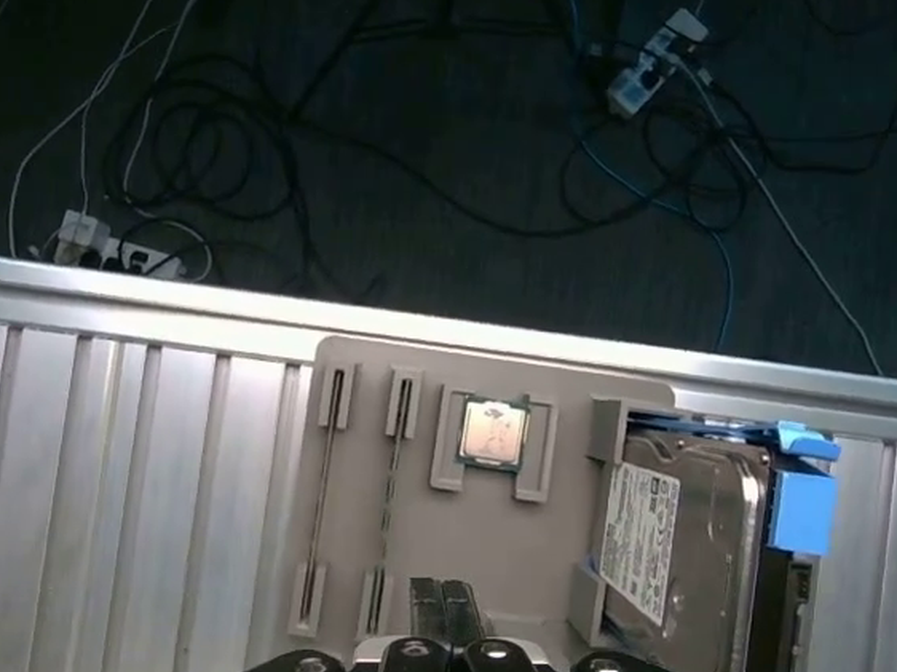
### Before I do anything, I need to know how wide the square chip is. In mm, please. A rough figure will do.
34 mm

